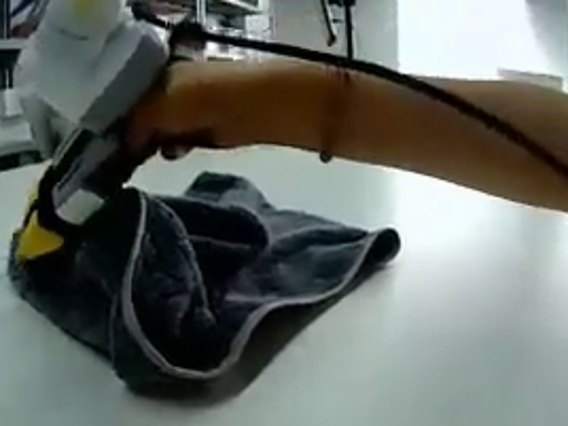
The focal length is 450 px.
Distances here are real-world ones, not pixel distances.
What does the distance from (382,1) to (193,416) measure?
5.738 metres

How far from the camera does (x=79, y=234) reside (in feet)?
0.979

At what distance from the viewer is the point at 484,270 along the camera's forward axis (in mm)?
421

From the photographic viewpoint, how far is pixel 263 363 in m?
0.267

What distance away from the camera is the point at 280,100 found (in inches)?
9.92

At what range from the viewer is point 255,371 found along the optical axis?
257mm

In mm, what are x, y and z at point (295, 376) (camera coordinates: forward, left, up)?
(256, -9, -97)

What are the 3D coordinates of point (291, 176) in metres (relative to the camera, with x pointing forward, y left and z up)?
(0.830, -0.014, 0.067)

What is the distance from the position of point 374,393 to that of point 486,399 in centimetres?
7.0

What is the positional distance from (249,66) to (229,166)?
69.7 cm

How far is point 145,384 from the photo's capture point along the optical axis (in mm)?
233

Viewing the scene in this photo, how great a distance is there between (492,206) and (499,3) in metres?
5.136

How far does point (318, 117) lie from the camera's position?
0.255 meters

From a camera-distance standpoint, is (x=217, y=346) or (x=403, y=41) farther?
(x=403, y=41)

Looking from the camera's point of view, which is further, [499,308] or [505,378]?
[499,308]

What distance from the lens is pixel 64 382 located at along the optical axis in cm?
22.4

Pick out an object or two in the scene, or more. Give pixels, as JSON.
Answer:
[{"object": "dark grey towel", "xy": [191, 280]}]
